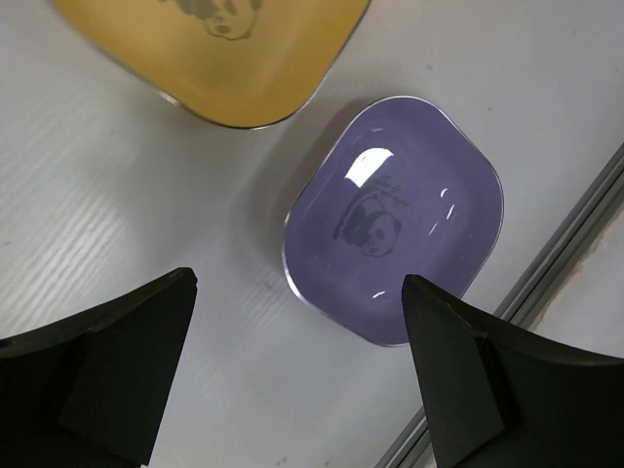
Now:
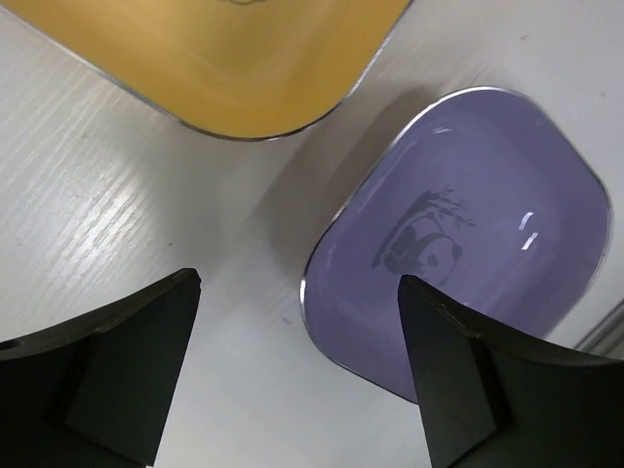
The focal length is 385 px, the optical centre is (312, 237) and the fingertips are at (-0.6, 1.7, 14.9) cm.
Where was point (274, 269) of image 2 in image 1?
[254, 244]
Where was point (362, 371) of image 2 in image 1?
[339, 320]
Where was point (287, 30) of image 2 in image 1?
[264, 58]
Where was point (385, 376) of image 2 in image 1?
[359, 323]
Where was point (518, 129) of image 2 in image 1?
[431, 128]
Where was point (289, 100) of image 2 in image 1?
[267, 106]
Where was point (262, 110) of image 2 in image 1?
[248, 112]
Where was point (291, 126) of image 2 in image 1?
[271, 119]
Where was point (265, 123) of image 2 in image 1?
[253, 118]
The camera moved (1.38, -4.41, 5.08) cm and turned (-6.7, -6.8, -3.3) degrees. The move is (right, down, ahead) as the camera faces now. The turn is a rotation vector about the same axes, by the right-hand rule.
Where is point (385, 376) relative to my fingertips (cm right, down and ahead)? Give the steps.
Match in image 1: (359, 323)
Lens distortion: small
Without the rotation = (359, 323) rotated by (6.7, 6.8, 3.3) degrees = (401, 282)
Disparity in y = 282 - 376 = -94 px
Pixels from centre = 282 - 237 = 45 px
Depth = (focal length * move down - pixels from centre * move ahead) / disparity = (385 * (-4.41) - 45 * 5.08) / (-94) = (-1697.85 - 228.6) / (-94) = -1926.45 / (-94) = 20.5 cm
Right of the camera: about 4.0 cm
Down from the camera: about 7.5 cm
From the fingertips = (right, down, depth) - fingertips = (4.0, 7.5, 20.5) - (-0.6, 1.7, 14.9) = (4.6, 5.8, 5.6) cm
Between the fingers? no
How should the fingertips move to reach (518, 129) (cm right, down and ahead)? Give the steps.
Match in image 1: (431, 128)
Lens distortion: small
Without the rotation = (431, 128) rotated by (6.7, 6.8, 3.3) degrees = (498, 80)
Disparity in y = 80 - 129 = -49 px
Pixels from centre = 80 - 237 = -157 px
Depth = (focal length * move down - pixels from centre * move ahead) / disparity = (385 * (-4.41) - (-157) * 5.08) / (-49) = (-1697.85 - (-797.56)) / (-49) = -900.29 / (-49) = 18.4 cm
Right of the camera: about 10.0 cm
Down from the camera: about -5.3 cm
From the fingertips = (right, down, depth) - fingertips = (10.0, -5.3, 18.4) - (-0.6, 1.7, 14.9) = (10.6, -7.0, 3.5) cm
Between the fingers? no
